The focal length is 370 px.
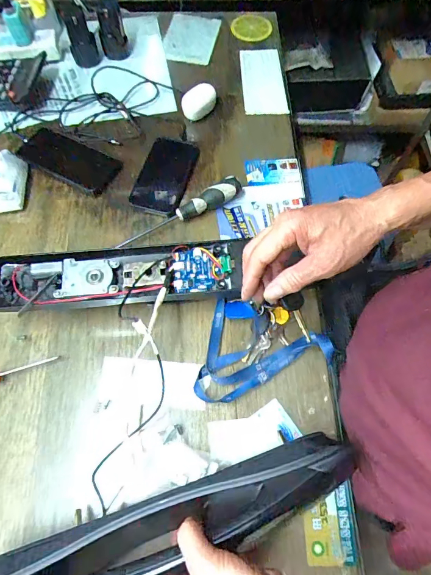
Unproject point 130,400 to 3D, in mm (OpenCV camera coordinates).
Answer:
(-108, 144, 460)

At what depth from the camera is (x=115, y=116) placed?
26.08 inches

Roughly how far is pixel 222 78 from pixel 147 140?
0.879 ft

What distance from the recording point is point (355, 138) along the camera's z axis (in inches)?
47.49

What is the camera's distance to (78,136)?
0.65 metres

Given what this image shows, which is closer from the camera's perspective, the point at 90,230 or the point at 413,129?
the point at 90,230

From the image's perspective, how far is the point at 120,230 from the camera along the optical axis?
56.6 centimetres

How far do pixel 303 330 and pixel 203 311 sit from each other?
5.41 inches

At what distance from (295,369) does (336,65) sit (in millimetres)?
934

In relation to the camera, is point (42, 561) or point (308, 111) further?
point (308, 111)

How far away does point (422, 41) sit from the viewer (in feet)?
3.31

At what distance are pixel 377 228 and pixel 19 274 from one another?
1.407ft

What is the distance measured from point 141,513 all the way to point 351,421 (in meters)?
0.24

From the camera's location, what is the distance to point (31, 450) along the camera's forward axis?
17.40 inches

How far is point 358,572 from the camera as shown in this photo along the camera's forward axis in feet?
1.26

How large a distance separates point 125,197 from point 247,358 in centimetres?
32.0

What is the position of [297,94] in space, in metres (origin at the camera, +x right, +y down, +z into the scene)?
(0.231, -0.546, 1.052)

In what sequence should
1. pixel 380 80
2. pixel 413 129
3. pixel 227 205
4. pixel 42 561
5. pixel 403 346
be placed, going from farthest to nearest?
pixel 413 129
pixel 380 80
pixel 227 205
pixel 42 561
pixel 403 346

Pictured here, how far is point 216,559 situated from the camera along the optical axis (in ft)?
0.95

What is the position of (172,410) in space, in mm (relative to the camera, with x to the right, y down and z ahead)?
(-54, 153, 451)

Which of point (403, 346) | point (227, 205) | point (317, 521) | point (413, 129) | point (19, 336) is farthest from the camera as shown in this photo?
point (413, 129)

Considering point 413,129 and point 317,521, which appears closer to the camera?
point 317,521

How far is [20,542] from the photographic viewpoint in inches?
15.78
